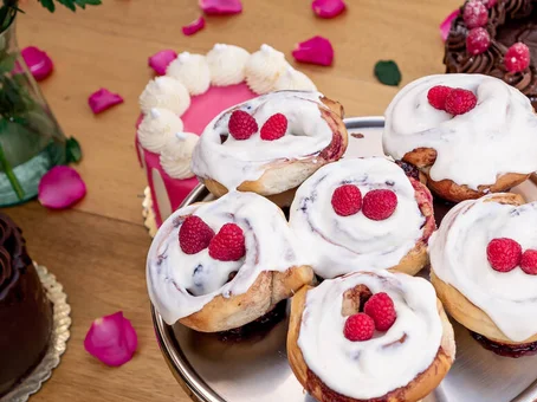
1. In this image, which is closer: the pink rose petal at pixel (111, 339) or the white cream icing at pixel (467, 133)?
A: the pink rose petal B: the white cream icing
B
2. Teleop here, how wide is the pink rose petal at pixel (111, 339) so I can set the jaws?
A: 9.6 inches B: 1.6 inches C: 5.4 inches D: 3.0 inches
B
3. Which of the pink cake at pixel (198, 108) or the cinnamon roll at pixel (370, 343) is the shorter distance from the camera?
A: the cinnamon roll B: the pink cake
A
